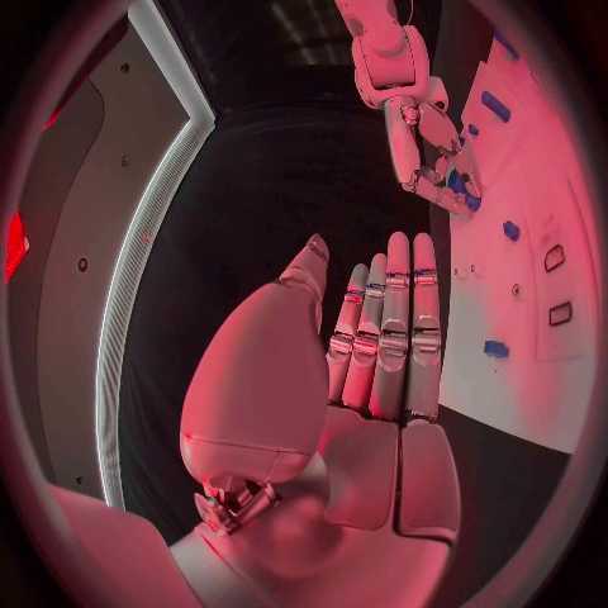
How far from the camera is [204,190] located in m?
0.780

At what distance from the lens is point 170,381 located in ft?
2.125

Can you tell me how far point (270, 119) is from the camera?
2.574ft

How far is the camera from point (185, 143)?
79.3 centimetres

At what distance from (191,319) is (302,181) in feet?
2.198

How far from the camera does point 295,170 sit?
0.670 m

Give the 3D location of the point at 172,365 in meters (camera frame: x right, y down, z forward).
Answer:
(-0.634, 0.234, 0.659)

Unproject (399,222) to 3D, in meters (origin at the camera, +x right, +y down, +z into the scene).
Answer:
(0.352, -0.247, 0.567)

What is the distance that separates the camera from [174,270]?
29.00 inches

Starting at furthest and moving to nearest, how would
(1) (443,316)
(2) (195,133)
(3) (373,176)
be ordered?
(2) (195,133) > (3) (373,176) > (1) (443,316)

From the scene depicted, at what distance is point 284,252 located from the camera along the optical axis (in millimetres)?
611

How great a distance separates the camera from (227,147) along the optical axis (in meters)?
0.812

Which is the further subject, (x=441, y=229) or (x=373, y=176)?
(x=373, y=176)

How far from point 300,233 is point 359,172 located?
327 millimetres

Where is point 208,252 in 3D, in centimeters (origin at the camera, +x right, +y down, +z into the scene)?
(-43.9, -18.5, 69.3)

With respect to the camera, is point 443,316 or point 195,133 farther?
point 195,133

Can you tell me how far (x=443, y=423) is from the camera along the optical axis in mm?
191

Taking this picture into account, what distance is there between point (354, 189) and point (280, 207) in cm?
29.6

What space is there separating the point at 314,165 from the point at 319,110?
389mm

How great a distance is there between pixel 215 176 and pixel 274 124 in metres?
0.404

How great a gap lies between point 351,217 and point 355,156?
0.268 meters

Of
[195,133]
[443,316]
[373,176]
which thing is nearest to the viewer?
[443,316]

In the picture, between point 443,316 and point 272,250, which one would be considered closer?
point 443,316
